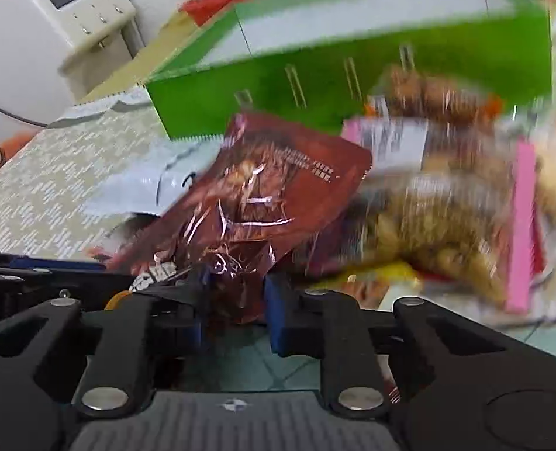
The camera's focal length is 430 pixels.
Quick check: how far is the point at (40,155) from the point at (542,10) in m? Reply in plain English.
Between the point at (40,155) and the point at (542,10), the distance is 0.515 metres.
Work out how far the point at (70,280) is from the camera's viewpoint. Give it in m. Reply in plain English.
Along the camera's viewing axis, the point at (70,280) is 0.139 metres out.
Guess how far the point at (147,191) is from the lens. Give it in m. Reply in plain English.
From where the picture was taken, the point at (147,191) is about 0.238 metres away.
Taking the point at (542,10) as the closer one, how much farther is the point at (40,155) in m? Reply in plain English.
Subtracting the depth of the point at (542,10) from that of the point at (40,155) gives 0.267 metres.
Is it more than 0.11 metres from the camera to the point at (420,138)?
Yes.
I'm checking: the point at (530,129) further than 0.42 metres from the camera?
No.
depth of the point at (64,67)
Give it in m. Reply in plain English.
The distance between the lens and the point at (64,67) is 0.677 metres.
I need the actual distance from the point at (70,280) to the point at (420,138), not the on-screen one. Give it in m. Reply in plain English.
Measured point to point, the point at (70,280) and the point at (420,138) are 0.147 metres apart.
